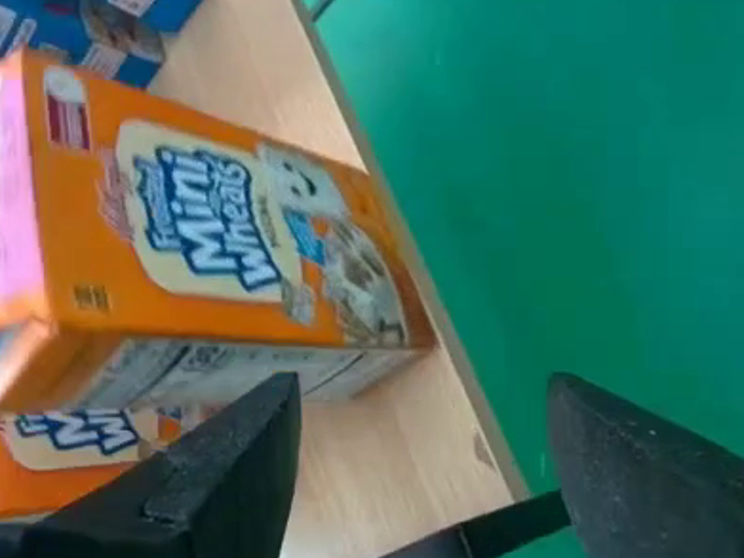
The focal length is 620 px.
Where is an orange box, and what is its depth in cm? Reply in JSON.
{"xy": [179, 267], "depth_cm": 14.3}
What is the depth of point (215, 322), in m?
0.142
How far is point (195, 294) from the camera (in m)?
0.142
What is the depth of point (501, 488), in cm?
18.3
